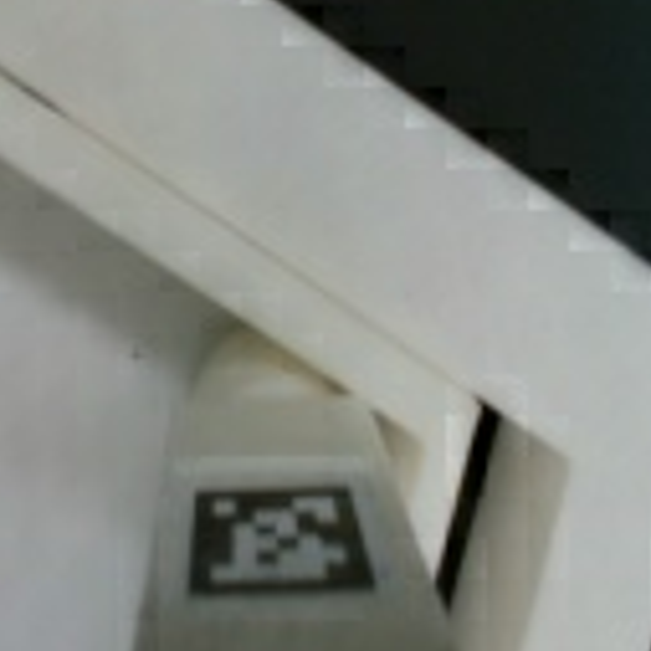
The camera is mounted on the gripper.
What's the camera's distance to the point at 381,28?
5.8in
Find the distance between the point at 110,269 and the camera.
5.6in
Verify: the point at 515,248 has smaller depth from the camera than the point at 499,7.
Yes
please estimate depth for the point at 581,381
5.1in
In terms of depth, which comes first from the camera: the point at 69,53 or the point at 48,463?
The point at 69,53
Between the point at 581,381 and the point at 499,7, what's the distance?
1.7in
